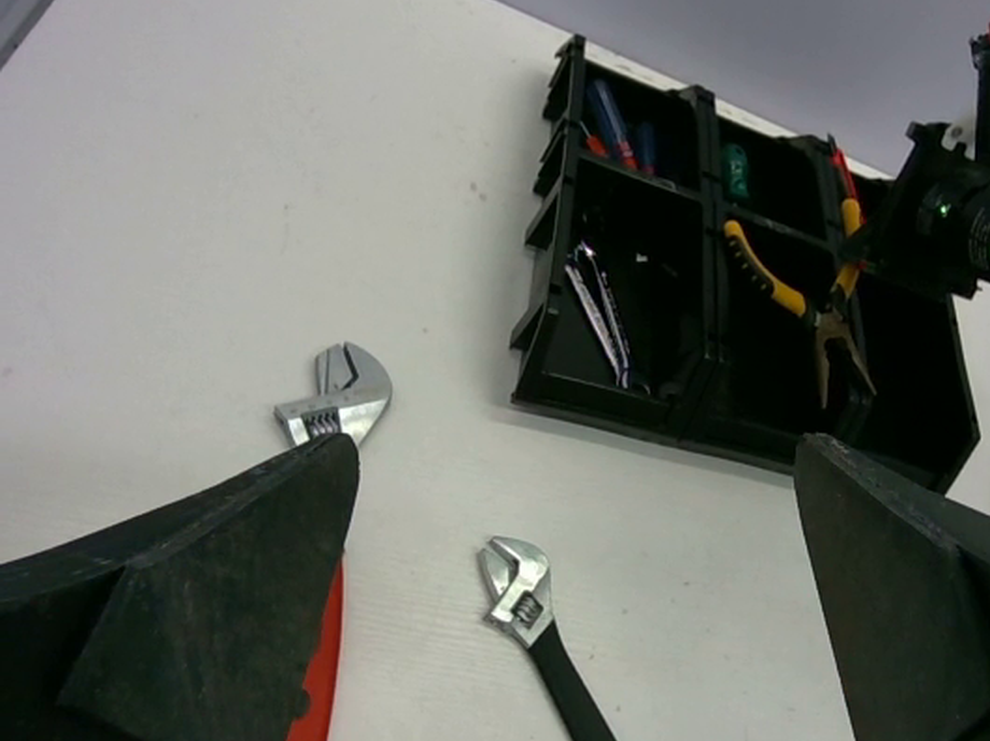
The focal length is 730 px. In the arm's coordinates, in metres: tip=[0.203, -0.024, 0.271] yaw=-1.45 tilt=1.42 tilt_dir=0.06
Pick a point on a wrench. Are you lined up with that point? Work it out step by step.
Wrench: at (516, 572)
Going straight down, the gripper lands at: (366, 652)
Offset right in the image ≈ 0.077 m
Offset up in the image ≈ 0.049 m
Image right, in the arm's axes = (cos(yaw), sin(yaw)) = (cos(-1.45), sin(-1.45)) = (0.121, -0.993)
Image up, in the arm's axes = (-sin(yaw), cos(yaw)) = (0.993, 0.121)
Move = offset right × image right + offset up × image up = 0.077 × (0.121, -0.993) + 0.049 × (0.993, 0.121) = (0.058, -0.071) m
Target = tip + move = (0.203, -0.024) + (0.058, -0.071) = (0.261, -0.095) m
Distance to move = √(0.058² + (-0.071)²) = 0.092 m
Lined up (within 0.02 m)? 0.092 ≥ 0.02, so no
